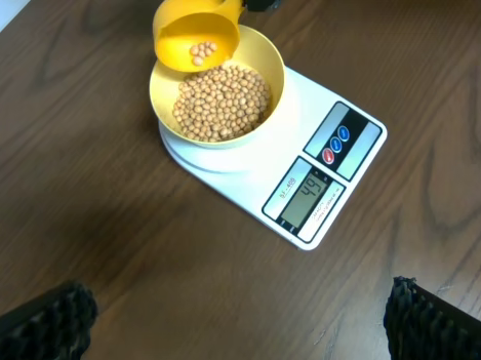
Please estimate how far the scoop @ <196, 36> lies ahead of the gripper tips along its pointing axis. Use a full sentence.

The gripper's remaining advance to be level with the scoop @ <196, 36> is 0.206 metres.

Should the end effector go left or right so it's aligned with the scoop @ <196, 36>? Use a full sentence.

For alignment with the scoop @ <196, 36>, the direction of travel is left.

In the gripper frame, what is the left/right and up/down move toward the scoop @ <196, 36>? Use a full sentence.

The gripper should go 0.035 metres to the left and 0.063 metres up.

